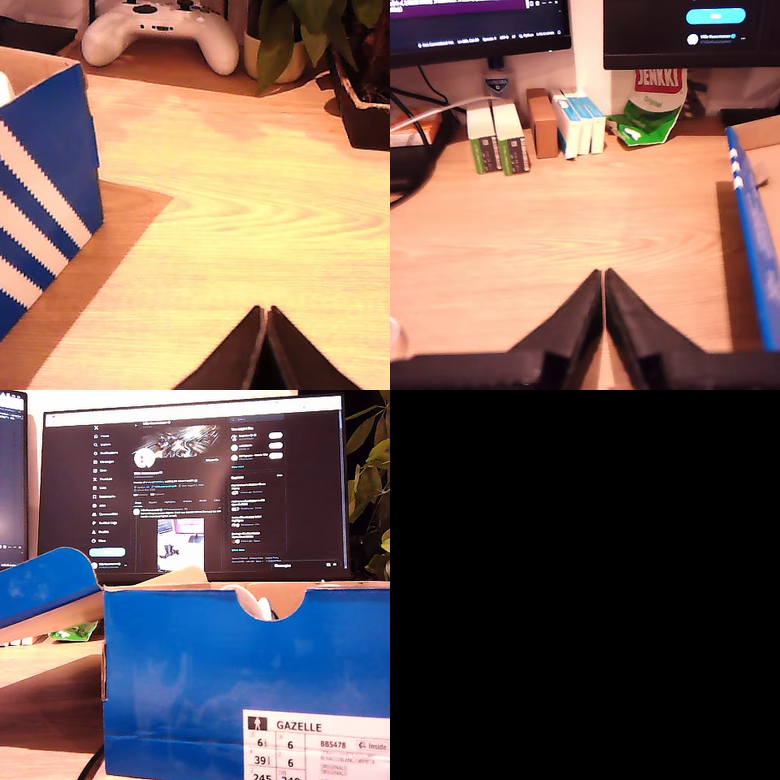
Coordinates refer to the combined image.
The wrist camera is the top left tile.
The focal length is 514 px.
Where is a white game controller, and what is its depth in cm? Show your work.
Location: (159, 30)
Edges: (88, 28), (235, 37)
Span in the image = sqrt((235 - 88)^2 + (37 - 28)^2) = 147 px
Physical span: about 14.9 cm
Depth = focal length * physical span / span in the image = 514 * 14.9 / 147 = 52.1 cm
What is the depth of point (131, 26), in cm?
53.9
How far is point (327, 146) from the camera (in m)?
0.44
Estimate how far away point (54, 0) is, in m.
0.58
